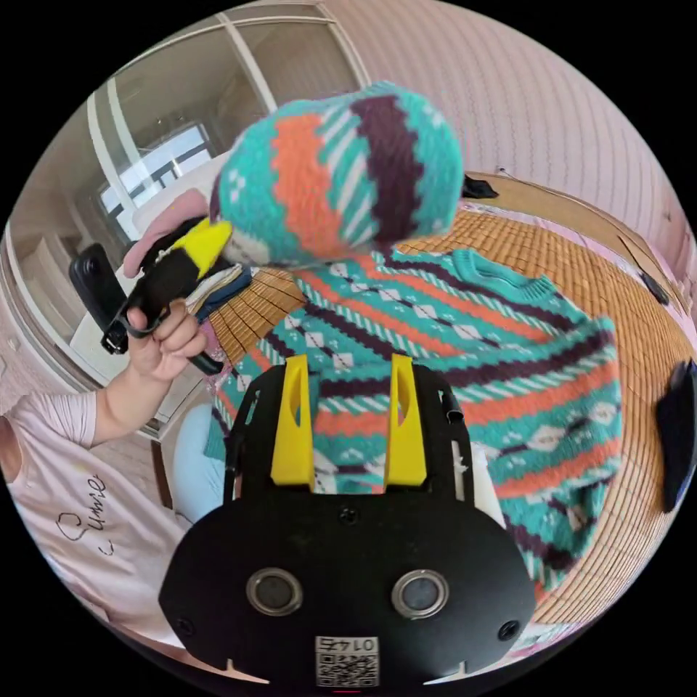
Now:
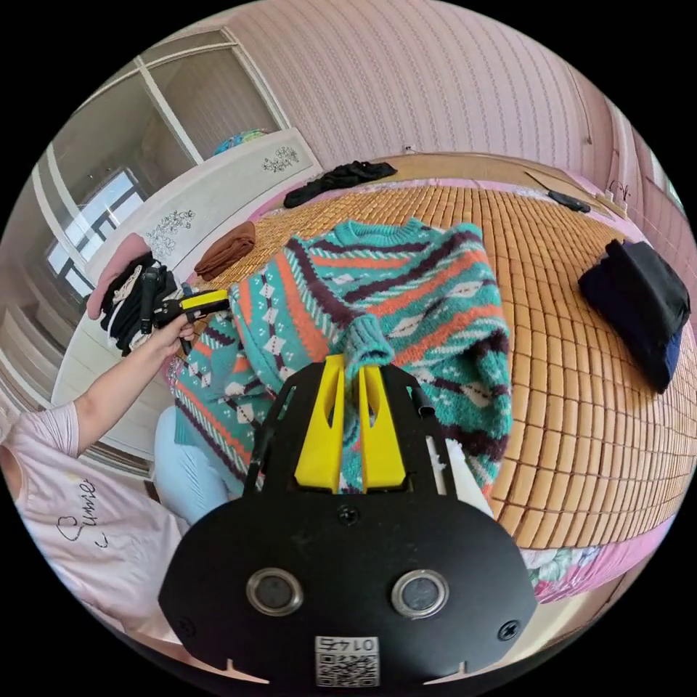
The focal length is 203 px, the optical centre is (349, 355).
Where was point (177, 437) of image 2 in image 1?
[207, 449]
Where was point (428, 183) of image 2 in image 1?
[537, 223]
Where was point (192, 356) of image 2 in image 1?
[244, 365]
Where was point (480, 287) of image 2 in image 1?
[614, 415]
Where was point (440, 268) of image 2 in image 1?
[582, 369]
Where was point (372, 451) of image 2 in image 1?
moved
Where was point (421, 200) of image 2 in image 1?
[537, 245]
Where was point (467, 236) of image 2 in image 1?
[609, 338]
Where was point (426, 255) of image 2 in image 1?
[570, 344]
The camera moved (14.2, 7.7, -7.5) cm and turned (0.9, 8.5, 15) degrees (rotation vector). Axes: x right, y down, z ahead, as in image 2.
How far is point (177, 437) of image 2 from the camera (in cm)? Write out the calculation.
Same point in image 1: (207, 449)
Lens distortion: too large to triangulate
Estimated depth ≈ 37.9 cm
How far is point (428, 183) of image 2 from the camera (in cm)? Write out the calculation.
Same point in image 1: (537, 223)
Lens distortion: too large to triangulate
Estimated depth ≈ 61.2 cm
